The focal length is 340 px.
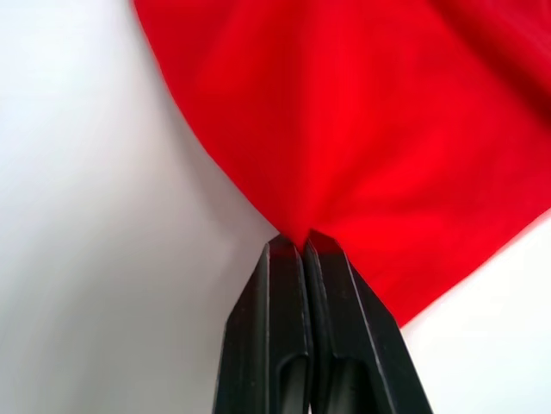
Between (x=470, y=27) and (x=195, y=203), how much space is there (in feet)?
0.467

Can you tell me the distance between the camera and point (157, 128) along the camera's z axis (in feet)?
0.362

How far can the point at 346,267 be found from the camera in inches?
2.83

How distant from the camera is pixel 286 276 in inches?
2.71

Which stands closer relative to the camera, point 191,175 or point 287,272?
point 287,272

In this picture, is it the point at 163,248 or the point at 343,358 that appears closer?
the point at 343,358

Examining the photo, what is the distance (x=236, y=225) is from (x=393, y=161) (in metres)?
0.055

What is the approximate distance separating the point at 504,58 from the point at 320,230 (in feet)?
0.417

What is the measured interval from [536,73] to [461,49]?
0.034 m

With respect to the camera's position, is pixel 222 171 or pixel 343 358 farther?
pixel 222 171

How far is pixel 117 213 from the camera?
0.102m

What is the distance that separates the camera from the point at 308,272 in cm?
7.2

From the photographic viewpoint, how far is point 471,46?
0.149 meters

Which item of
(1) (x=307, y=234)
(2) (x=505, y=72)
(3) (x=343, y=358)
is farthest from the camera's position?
(2) (x=505, y=72)

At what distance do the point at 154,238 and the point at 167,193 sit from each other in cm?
1.4

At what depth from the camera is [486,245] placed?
4.63 inches

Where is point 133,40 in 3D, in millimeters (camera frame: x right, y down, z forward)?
(-49, -56, 116)

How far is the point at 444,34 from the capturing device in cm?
14.7

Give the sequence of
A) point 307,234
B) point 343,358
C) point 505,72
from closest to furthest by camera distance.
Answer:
point 343,358 → point 307,234 → point 505,72

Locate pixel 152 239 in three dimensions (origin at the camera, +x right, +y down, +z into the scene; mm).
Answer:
(-37, 11, 102)

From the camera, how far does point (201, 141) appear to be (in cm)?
10.7

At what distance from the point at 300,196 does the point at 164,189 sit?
0.145 ft

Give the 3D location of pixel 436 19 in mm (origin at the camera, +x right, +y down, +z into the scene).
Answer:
(70, -81, 147)
